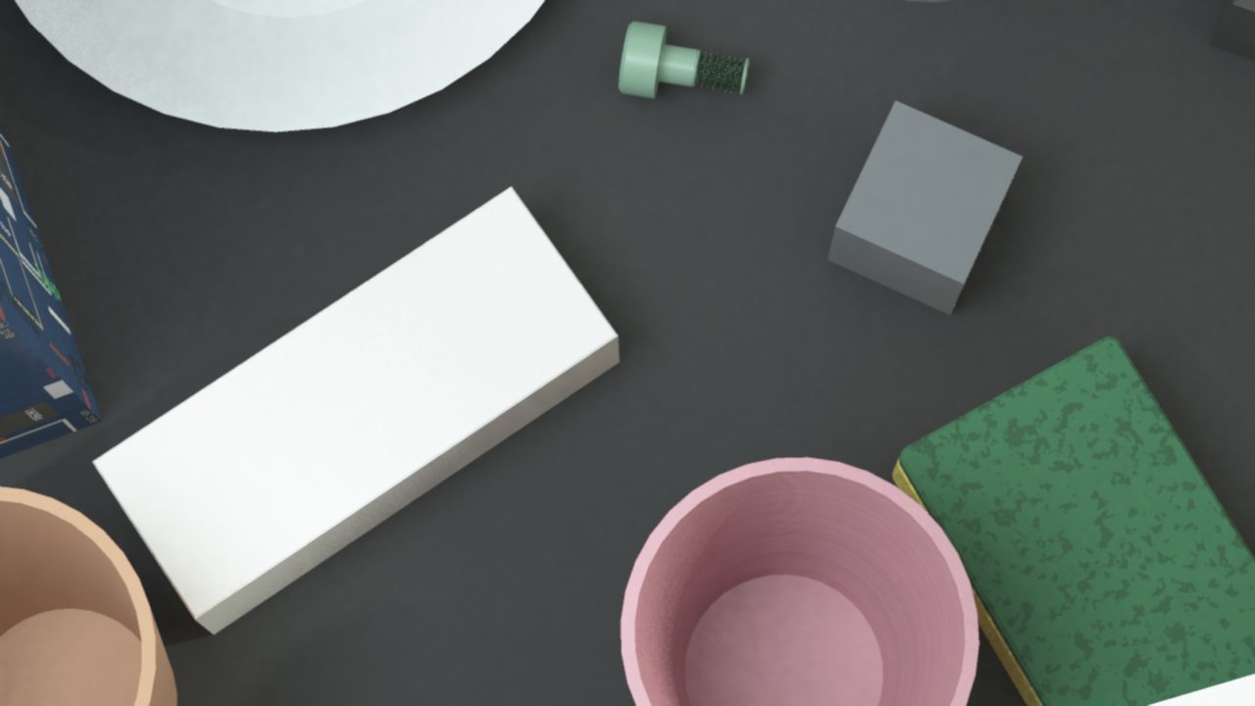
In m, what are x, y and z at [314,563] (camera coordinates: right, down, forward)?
(-0.078, 0.053, 0.631)

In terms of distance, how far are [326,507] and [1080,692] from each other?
18.6cm

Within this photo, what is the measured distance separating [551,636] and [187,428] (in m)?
0.104

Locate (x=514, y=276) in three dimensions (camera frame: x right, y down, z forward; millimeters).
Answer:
(-28, -19, 624)

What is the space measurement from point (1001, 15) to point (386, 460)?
20.3cm

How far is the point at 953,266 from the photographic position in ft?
2.040

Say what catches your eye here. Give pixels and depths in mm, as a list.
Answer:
- bolt [672, 64]: 652 mm

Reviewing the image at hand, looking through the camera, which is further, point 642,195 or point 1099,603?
point 642,195

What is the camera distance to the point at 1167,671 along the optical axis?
60.2 cm

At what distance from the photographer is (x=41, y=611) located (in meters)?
0.628

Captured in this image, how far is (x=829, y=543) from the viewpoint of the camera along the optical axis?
0.602 meters

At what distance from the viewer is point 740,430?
2.107 feet

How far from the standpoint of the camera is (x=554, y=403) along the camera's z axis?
0.642 metres

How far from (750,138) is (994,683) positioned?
154mm

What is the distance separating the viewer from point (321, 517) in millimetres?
610

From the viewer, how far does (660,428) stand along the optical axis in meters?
0.643
